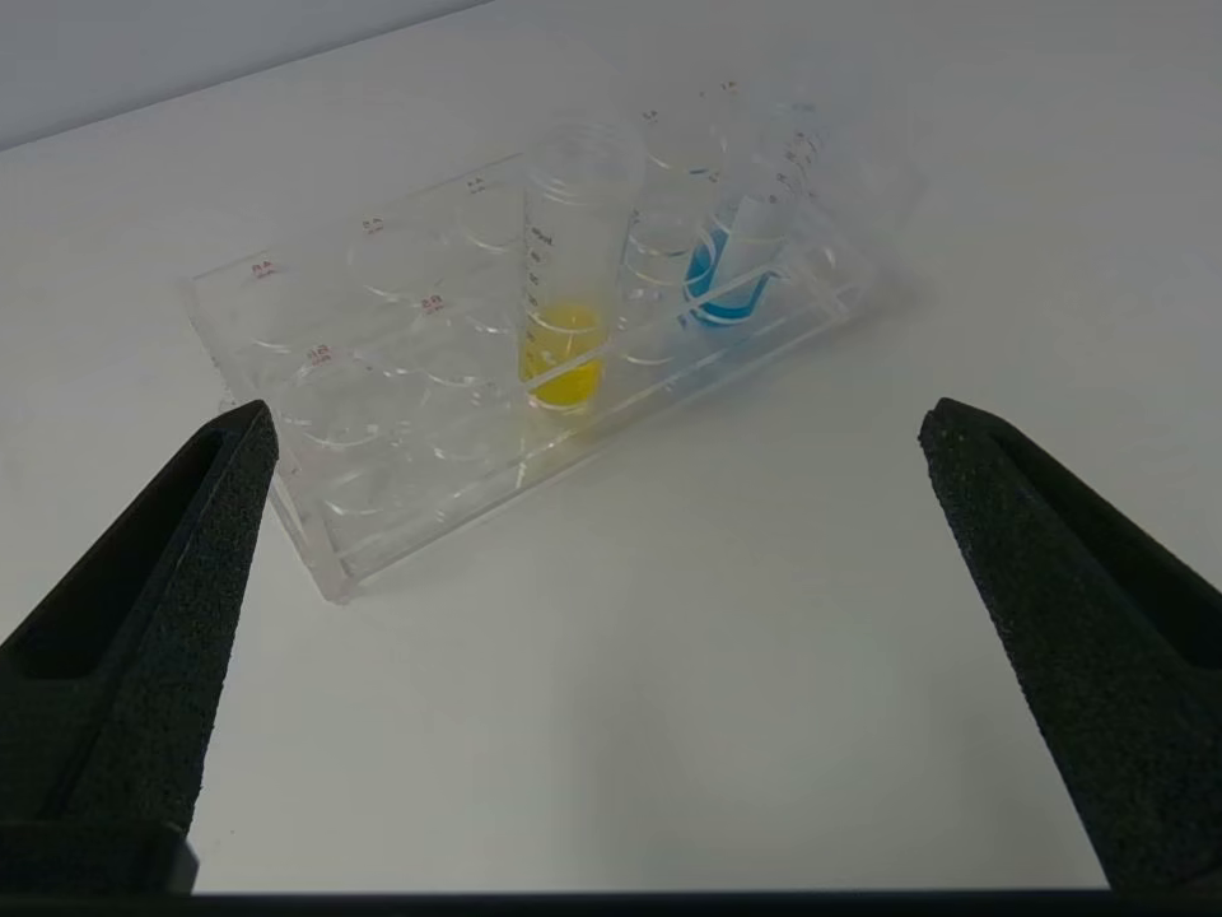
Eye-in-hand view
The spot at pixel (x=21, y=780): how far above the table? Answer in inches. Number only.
7.6
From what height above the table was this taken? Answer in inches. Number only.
10.3
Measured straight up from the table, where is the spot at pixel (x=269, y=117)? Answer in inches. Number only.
0.0
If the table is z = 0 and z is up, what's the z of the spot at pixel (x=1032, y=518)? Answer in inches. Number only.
7.2
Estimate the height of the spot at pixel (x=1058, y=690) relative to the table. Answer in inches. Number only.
7.1
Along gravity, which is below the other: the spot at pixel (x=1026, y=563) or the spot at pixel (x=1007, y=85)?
spot at pixel (x=1007, y=85)
